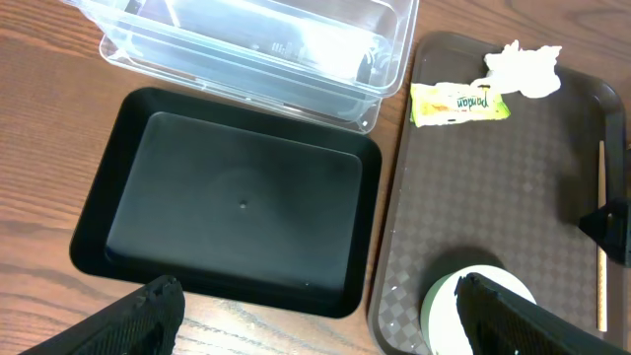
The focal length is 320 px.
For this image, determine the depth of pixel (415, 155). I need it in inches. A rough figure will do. 15 inches
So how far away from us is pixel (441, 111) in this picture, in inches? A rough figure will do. 15 inches
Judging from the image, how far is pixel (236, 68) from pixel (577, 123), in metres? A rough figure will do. 0.45 metres
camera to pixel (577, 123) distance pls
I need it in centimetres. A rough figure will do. 43 centimetres
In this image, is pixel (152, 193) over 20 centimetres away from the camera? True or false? true
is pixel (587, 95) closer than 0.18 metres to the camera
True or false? false
